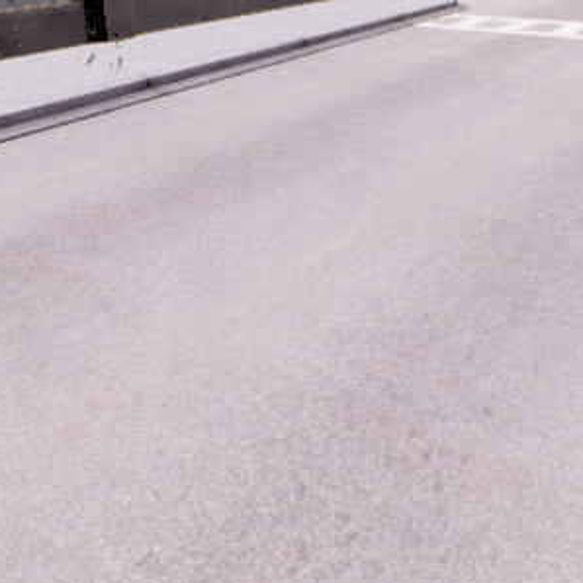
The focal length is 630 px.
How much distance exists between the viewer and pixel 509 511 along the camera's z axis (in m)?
3.36

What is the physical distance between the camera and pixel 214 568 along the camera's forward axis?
121 inches

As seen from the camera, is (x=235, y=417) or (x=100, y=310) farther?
(x=100, y=310)

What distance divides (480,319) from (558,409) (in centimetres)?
100

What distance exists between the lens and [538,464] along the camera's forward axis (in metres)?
3.63

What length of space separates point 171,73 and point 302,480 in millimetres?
9605

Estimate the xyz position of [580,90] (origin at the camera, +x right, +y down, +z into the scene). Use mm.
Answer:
(5071, -3563, 10917)

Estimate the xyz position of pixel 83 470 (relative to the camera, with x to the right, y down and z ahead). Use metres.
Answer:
(-1.17, 0.99, 3.57)

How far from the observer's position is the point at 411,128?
9.09 m

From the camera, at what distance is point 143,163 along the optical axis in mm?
7852

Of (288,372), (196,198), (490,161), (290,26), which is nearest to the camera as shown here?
(288,372)

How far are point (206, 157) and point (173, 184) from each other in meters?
1.00

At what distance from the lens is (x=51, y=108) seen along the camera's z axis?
31.2 ft

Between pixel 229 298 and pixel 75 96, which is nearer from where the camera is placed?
pixel 229 298

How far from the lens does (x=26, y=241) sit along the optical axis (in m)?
5.97

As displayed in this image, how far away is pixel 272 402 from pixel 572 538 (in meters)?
1.77

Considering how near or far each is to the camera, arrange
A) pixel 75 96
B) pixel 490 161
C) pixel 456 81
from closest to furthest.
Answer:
pixel 490 161, pixel 75 96, pixel 456 81

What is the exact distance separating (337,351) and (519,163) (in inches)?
181

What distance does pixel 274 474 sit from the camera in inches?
140

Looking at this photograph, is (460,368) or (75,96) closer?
(460,368)

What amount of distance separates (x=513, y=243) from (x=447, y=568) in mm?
3588

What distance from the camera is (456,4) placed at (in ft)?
69.4

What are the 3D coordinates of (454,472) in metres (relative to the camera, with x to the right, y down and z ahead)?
(0.89, 0.98, 3.58)
